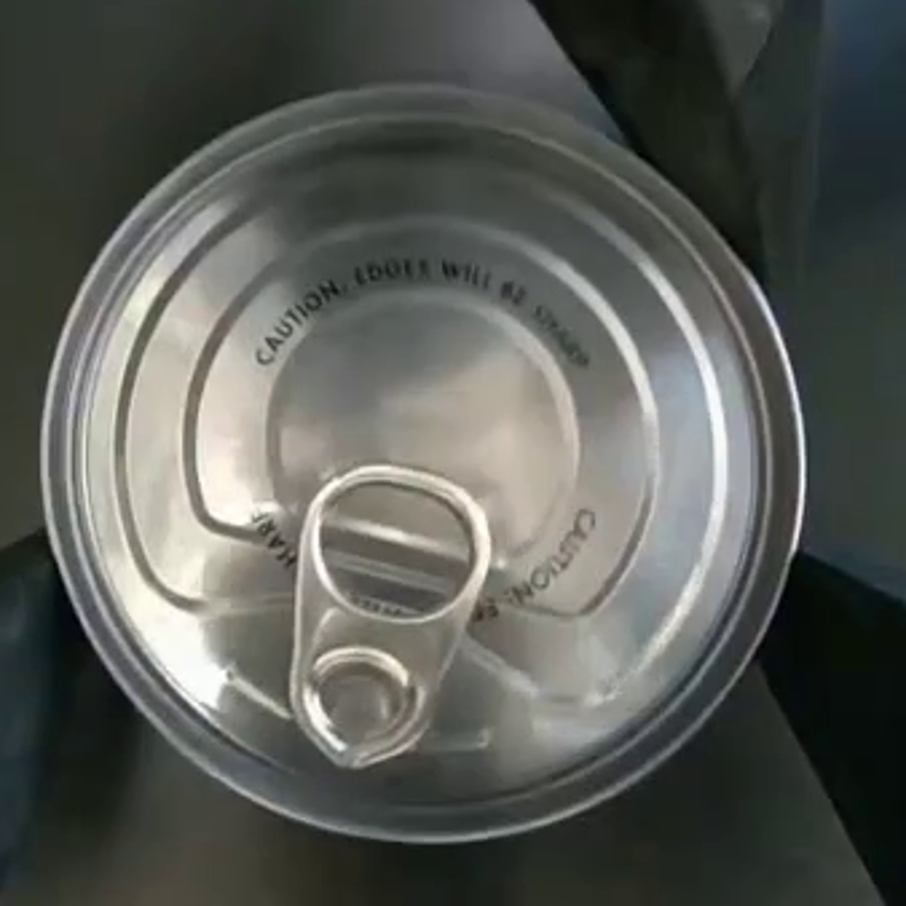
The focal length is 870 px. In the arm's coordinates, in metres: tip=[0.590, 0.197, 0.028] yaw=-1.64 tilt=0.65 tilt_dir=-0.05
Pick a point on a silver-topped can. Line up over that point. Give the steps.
Silver-topped can: at (424, 451)
Going straight down, the gripper lands at: (439, 572)
Gap right in the image ≈ -0.002 m
Gap up in the image ≈ 0.012 m
Image right, in the arm's axes = (cos(yaw), sin(yaw)) = (cos(-1.64), sin(-1.64)) = (-0.069, -0.998)
Image up, in the arm's axes = (-sin(yaw), cos(yaw)) = (0.998, -0.069)
Move = gap right × image right + gap up × image up = -0.002 × (-0.069, -0.998) + 0.012 × (0.998, -0.069) = (0.012, 0.001) m
Target = tip + move = (0.590, 0.197) + (0.012, 0.001) = (0.602, 0.198) m
Distance to move = √(0.012² + 0.001²) = 0.012 m
Lined up before the move (within 0.02 m)? 0.012 < 0.02, so yes
